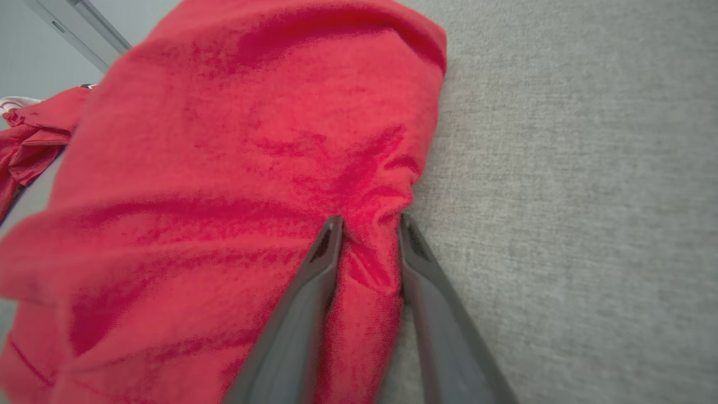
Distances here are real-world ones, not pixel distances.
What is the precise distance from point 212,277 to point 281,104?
0.205ft

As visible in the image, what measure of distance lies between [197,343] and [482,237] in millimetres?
88

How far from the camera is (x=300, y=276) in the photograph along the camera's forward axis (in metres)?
0.07

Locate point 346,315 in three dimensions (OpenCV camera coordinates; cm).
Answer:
(-0.3, 3.1, 7.6)

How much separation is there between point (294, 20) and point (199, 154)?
0.192 feet

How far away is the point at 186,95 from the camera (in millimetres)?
96

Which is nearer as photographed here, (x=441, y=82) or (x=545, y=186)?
(x=545, y=186)

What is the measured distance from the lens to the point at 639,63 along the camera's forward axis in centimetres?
10.4

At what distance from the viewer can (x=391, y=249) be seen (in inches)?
3.25

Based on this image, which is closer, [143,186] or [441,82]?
[143,186]

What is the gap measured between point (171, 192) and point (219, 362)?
52mm

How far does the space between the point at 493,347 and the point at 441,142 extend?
0.07m

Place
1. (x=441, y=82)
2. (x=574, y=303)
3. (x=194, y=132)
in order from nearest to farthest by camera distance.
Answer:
(x=574, y=303) < (x=194, y=132) < (x=441, y=82)

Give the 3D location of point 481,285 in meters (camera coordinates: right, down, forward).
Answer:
(0.035, 0.025, 0.081)

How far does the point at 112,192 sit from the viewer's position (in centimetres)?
8.3

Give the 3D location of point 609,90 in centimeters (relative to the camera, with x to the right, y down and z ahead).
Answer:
(9.4, -4.2, 10.1)

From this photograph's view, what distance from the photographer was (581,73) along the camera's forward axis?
11.0cm

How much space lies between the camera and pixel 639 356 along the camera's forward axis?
0.06 m

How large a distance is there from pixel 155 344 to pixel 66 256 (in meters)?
0.04

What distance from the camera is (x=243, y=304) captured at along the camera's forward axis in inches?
3.08

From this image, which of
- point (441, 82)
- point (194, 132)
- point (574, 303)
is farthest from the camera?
point (441, 82)

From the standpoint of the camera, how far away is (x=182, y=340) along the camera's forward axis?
73mm

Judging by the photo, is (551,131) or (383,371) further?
(551,131)
